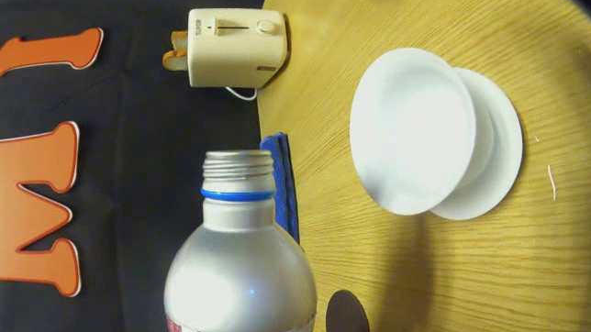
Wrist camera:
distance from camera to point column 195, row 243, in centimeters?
9.5 cm.
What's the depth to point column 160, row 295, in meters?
0.392 m.
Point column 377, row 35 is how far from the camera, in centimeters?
21.0 cm.
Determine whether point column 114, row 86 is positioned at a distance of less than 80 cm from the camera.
Yep.
